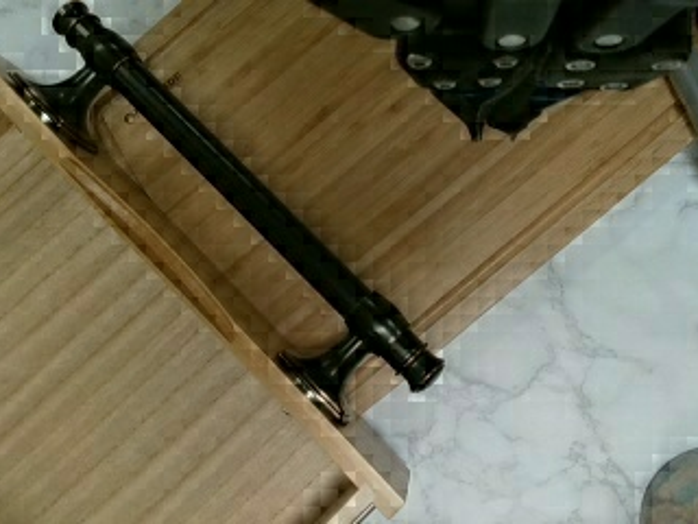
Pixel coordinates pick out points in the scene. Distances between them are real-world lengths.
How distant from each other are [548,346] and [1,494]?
1.232 ft

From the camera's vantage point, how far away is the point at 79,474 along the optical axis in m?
0.450

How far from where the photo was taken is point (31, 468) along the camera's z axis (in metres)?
0.454

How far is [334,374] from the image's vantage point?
1.197ft

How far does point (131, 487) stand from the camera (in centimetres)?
44.6

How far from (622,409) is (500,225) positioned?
0.138 meters

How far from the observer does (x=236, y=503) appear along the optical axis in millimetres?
437

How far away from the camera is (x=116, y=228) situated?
14.58 inches

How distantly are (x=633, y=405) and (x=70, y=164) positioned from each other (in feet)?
1.201

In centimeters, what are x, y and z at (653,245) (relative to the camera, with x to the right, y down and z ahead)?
(19.6, -1.1, 43.3)

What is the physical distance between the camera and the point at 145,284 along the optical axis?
45.7 cm

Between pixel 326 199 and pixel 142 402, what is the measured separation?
0.181 m

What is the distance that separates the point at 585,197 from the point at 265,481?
27.6cm

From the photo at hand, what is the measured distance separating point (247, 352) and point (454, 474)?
0.171 m

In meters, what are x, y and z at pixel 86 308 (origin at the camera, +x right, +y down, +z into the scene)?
(-0.178, 0.032, 0.459)

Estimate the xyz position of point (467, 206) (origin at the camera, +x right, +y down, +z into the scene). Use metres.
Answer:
(0.078, -0.036, 0.439)

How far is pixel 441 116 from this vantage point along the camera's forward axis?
1.466 feet

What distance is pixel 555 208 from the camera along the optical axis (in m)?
0.433
